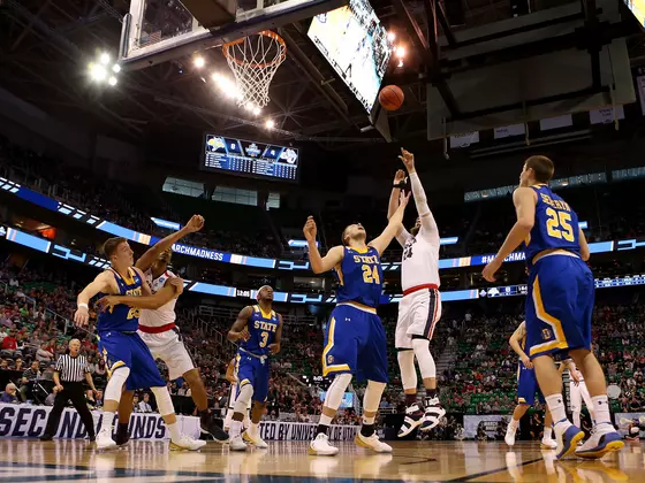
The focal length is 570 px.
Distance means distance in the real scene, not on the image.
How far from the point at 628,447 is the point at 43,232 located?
27.9 metres

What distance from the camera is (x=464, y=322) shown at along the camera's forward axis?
32.9m

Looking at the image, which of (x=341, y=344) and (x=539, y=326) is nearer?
(x=539, y=326)

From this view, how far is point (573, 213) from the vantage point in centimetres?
417

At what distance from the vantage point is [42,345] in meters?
16.3

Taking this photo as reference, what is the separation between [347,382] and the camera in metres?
4.72

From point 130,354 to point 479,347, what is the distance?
26.4 meters

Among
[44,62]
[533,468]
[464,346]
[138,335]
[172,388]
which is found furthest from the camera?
[464,346]

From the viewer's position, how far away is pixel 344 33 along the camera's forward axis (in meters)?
9.56

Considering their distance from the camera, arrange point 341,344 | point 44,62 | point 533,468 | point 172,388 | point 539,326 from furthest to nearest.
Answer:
1. point 44,62
2. point 172,388
3. point 341,344
4. point 539,326
5. point 533,468

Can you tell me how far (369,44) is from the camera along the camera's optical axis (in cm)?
998

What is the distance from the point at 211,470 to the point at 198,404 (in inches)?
126

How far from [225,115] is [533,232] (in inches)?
974

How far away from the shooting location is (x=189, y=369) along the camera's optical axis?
6093 mm

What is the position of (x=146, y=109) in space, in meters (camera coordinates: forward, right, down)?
(27.83, -8.45, -6.35)

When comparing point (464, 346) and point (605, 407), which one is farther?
point (464, 346)

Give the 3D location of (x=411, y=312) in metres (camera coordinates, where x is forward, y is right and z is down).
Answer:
(6.05, 0.95, 0.75)

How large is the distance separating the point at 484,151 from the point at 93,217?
75.4 feet

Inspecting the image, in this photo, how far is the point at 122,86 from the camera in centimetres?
2512

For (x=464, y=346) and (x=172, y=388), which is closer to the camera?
(x=172, y=388)

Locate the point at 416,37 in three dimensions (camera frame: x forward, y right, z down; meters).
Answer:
(8.64, 1.42, -3.10)

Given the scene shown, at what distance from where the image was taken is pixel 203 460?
3935 millimetres

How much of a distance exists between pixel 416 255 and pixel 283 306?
30104 mm
